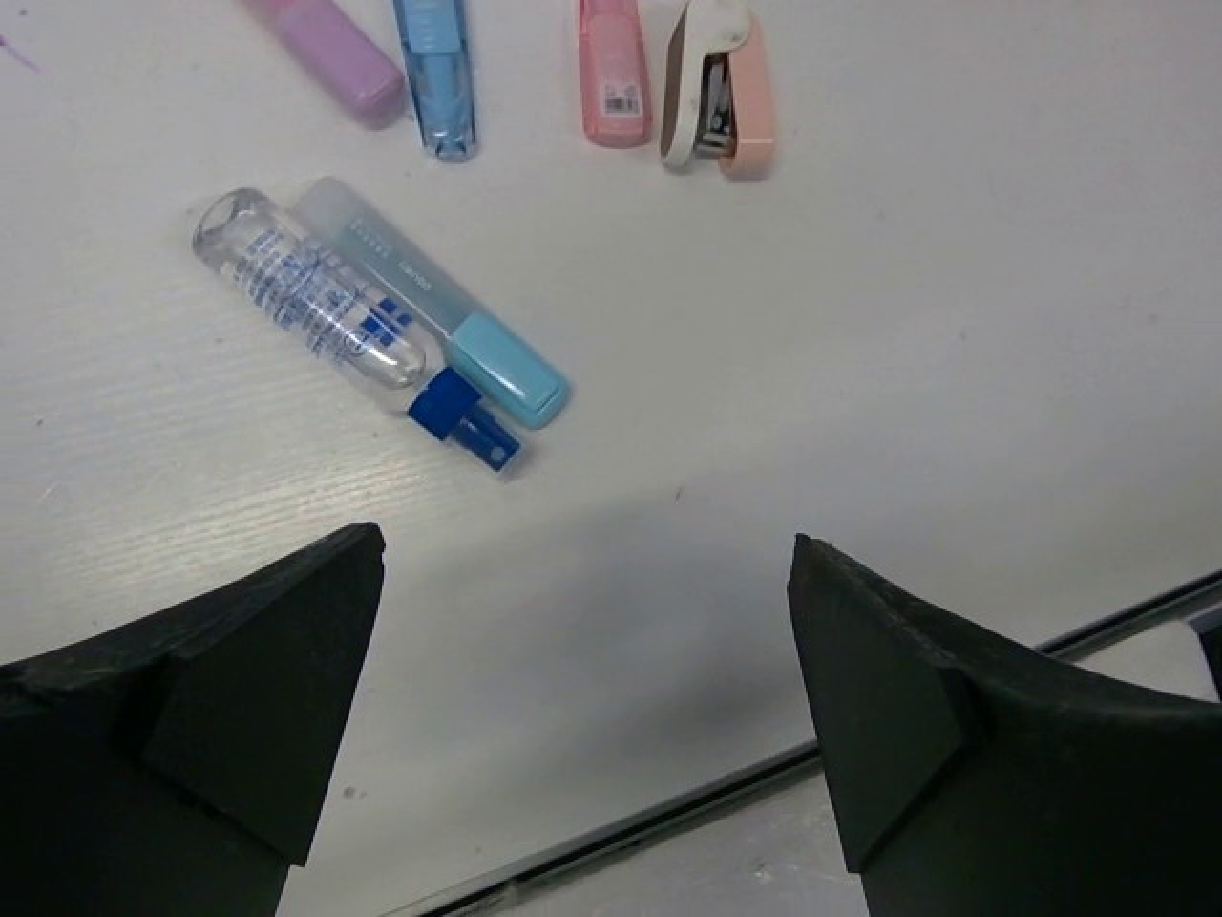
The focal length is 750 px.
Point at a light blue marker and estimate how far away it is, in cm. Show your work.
Position in the image: (485, 352)
Endpoints: (306, 193), (555, 413)
Apparent span = √((555 - 306)² + (413 - 193)²) = 332 px
Real span ≈ 11.8 cm
Distance = focal length × real span / apparent span = 750 × 11.8 / 332 = 26.7 cm
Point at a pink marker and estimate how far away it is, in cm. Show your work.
Position in the image: (617, 113)
Endpoints: (580, 75), (645, 71)
Apparent span = √((645 - 580)² + (75 - 71)²) = 65 px
Real span ≈ 2.5 cm
Distance = focal length × real span / apparent span = 750 × 2.5 / 65 = 28.8 cm
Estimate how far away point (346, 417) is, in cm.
27.3
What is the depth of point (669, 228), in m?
0.30
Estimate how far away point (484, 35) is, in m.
0.29
